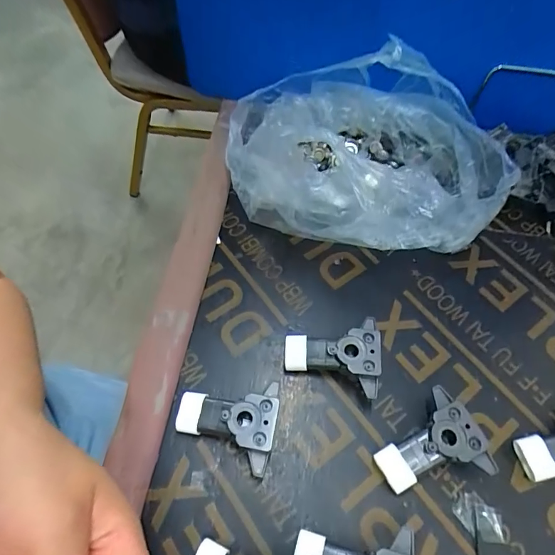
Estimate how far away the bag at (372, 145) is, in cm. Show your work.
Edge pixels: (229, 168), (520, 170)
True size ≈ 25.0 cm
Size in pixels = √((520 - 229)² + (170 - 168)²) = 291 px
Focal length ≈ 400 px
Distance from the camera = focal length × true size / size in pixels = 400 × 25.0 / 291 = 34.4 cm
